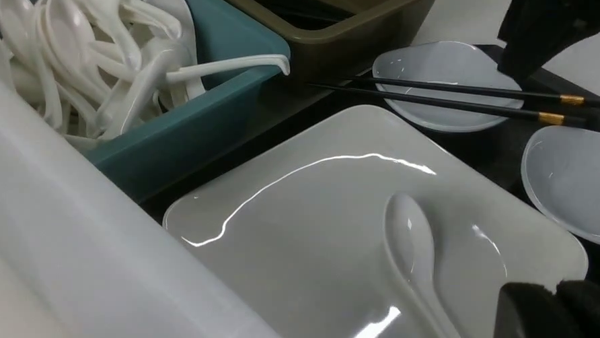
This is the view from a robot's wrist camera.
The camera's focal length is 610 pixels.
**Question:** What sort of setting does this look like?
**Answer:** A tableware sorting or place-setting area

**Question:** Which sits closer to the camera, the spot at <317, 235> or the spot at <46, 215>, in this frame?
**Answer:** The spot at <46, 215>, it seems.

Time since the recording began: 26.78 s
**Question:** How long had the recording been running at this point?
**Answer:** 26.78 s

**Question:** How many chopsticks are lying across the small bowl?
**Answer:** Two

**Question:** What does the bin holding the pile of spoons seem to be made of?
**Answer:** It seems to be made of teal plastic.

